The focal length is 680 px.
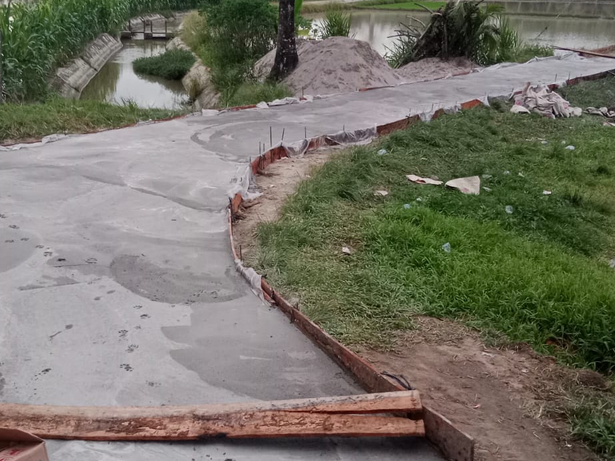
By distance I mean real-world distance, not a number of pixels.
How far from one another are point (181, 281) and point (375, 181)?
9.14ft

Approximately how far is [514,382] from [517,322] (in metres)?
0.59

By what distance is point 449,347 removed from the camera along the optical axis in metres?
3.68

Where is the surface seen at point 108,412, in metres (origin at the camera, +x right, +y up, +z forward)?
(-0.79, -0.72, 2.62)

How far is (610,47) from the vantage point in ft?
63.5

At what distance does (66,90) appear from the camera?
12982 millimetres

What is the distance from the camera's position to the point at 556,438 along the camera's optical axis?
9.83ft

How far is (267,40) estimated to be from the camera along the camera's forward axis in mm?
14046

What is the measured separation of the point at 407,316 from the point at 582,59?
1497 cm

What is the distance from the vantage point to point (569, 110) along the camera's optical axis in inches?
433

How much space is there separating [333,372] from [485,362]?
2.81 ft

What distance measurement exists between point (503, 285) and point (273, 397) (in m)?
1.92

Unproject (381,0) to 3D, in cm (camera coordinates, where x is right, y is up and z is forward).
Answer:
(381, 1211, 3655)

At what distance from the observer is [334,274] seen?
4.33 meters

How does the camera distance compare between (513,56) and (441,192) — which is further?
(513,56)

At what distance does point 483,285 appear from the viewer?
14.2 feet

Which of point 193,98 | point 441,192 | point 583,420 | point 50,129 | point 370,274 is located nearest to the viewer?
point 583,420

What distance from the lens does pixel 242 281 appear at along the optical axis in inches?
163

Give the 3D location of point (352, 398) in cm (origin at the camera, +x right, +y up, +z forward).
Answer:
(18, -69, 281)

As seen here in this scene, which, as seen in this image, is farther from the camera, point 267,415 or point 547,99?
point 547,99

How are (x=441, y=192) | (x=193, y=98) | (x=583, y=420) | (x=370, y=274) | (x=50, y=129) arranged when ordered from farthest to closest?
(x=193, y=98)
(x=50, y=129)
(x=441, y=192)
(x=370, y=274)
(x=583, y=420)

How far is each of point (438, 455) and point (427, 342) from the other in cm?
101

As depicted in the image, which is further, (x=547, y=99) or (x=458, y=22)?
(x=458, y=22)
